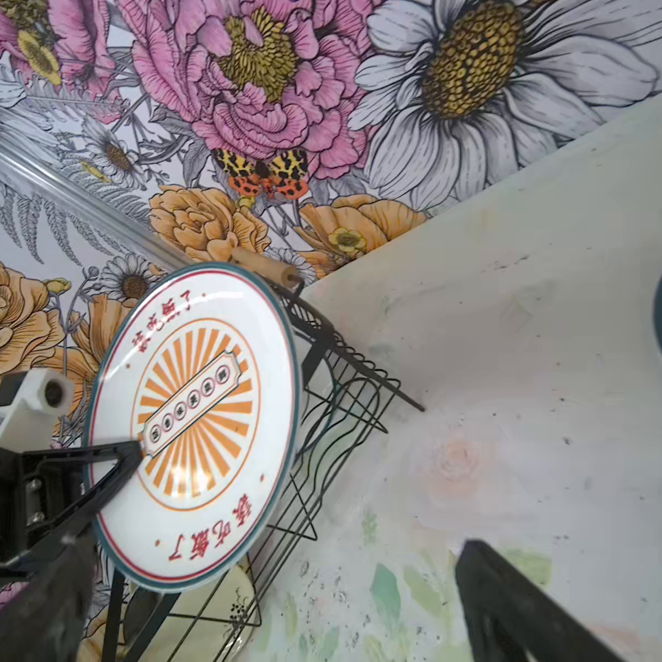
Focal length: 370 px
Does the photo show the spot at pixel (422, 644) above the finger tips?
no

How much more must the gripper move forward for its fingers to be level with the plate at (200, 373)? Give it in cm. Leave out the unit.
14.3

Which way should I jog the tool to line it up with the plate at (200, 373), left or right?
left

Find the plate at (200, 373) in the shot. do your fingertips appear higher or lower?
lower

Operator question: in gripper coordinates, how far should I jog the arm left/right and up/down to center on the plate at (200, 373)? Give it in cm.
left by 4.5, then down by 3.1

